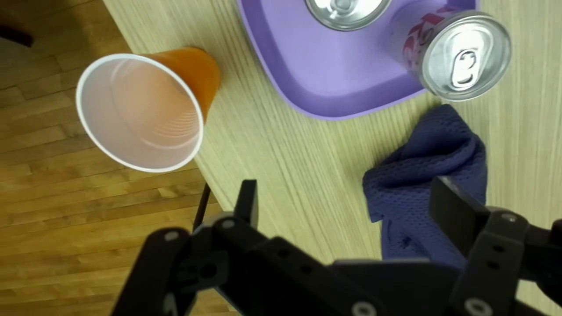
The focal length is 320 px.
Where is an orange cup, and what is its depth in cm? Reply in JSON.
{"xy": [140, 114], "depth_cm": 27.6}
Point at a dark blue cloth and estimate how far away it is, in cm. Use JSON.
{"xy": [421, 188], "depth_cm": 30.9}
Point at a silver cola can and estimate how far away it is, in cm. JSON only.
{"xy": [465, 66], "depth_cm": 20.5}
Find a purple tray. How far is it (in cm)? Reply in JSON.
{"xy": [333, 83], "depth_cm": 32.2}
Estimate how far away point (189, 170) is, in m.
1.286
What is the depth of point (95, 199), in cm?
142.1
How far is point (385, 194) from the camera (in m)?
0.321
